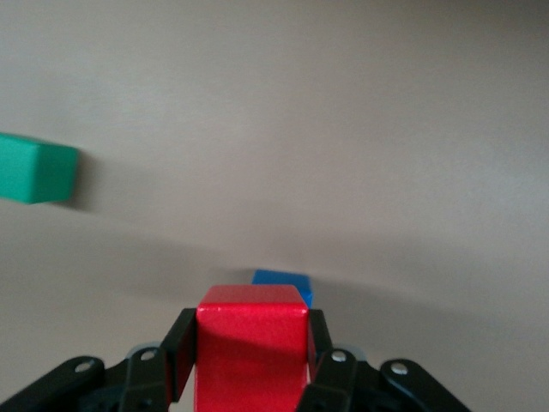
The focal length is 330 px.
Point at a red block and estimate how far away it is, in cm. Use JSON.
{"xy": [250, 343], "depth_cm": 14.4}
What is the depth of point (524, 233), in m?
0.29
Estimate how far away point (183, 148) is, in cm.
29.8
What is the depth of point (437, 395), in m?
0.10
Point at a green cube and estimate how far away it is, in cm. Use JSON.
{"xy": [35, 168], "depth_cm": 26.2}
